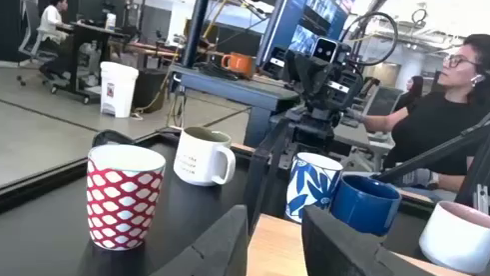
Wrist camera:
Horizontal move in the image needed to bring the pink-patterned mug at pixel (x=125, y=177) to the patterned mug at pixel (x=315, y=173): right.
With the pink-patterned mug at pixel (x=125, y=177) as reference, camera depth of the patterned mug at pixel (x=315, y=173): farther.
